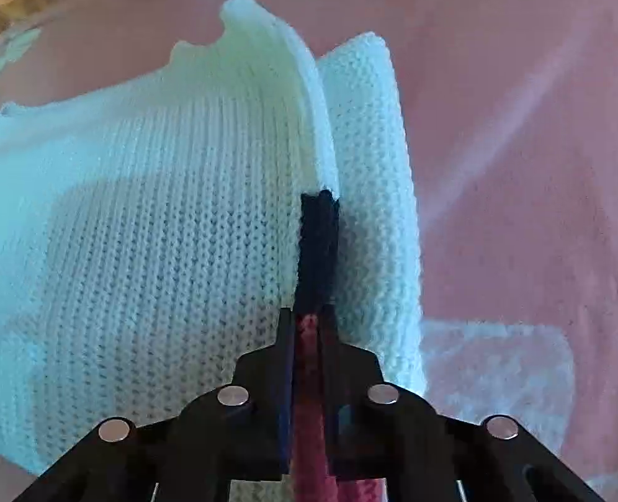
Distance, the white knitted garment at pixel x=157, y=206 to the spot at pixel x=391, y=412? 13.0 cm.
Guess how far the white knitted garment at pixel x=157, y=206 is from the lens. 15.8 cm.
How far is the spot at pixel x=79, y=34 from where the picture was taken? 32.6 cm.
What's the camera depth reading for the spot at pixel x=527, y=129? 18.8 cm.
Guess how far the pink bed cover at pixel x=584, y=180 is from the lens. 17.0 cm.
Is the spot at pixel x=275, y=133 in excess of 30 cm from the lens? No.
